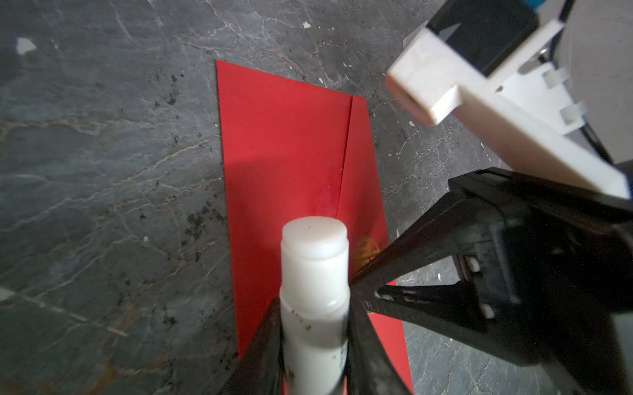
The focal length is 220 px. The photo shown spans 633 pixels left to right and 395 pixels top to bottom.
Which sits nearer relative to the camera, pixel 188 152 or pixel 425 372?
pixel 188 152

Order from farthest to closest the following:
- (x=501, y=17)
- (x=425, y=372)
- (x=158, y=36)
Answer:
1. (x=425, y=372)
2. (x=158, y=36)
3. (x=501, y=17)

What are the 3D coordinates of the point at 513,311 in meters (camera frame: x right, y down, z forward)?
(0.080, 0.047, 0.090)

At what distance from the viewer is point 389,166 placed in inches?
7.11

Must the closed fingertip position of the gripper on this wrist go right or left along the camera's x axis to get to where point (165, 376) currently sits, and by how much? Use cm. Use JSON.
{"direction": "left", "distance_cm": 5.7}

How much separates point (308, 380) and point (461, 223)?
0.081 meters

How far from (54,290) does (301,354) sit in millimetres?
84

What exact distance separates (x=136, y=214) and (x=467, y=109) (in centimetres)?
14.2

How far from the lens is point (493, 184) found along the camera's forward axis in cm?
10.9

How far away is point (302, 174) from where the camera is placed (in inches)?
5.19

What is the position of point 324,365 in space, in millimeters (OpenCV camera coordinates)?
(3, 54, 72)

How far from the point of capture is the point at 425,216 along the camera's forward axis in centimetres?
12.2

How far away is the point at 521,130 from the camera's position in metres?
0.080

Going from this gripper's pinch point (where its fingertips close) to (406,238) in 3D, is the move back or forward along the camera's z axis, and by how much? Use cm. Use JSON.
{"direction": "forward", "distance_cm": 2.2}

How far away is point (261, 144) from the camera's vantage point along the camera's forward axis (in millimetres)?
121

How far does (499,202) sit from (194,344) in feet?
0.444

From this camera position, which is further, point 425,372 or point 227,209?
point 425,372

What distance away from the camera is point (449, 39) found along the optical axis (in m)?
0.085

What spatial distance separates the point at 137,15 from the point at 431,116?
13.6cm

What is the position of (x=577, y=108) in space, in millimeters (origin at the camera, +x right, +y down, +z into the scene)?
(106, -30, 89)

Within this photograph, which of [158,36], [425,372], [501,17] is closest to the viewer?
[501,17]

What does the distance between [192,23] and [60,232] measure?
103 millimetres

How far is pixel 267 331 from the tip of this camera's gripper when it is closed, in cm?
2.4

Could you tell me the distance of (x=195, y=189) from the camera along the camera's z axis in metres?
0.100

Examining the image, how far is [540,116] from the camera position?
0.303 feet

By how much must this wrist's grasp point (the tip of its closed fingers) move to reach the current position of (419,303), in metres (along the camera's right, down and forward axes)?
(0.055, 0.007, 0.023)

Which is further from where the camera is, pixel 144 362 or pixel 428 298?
pixel 428 298
